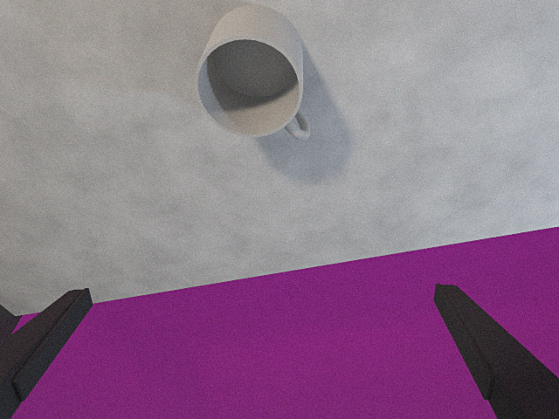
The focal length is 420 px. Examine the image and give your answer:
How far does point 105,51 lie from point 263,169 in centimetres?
20.9

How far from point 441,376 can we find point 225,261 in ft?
6.410

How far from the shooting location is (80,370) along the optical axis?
2.282m

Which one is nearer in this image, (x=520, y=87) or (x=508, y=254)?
(x=520, y=87)

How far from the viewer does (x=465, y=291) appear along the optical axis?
168.1 cm

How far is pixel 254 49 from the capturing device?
404mm

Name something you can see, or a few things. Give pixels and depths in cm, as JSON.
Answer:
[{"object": "mug", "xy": [253, 74], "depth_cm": 42.1}]

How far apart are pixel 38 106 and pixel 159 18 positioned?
179mm

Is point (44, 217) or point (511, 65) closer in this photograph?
point (511, 65)

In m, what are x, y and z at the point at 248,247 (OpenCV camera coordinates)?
(-0.044, 0.054, 0.600)

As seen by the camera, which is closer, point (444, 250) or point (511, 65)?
point (511, 65)

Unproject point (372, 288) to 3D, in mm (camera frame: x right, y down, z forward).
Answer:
(376, 320, 1695)

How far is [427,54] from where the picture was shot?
0.405 meters

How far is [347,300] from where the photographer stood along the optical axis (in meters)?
1.757

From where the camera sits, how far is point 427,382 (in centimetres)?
221.0

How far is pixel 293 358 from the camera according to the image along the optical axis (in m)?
2.097

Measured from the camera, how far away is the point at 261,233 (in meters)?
0.580

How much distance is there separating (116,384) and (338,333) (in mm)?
1346
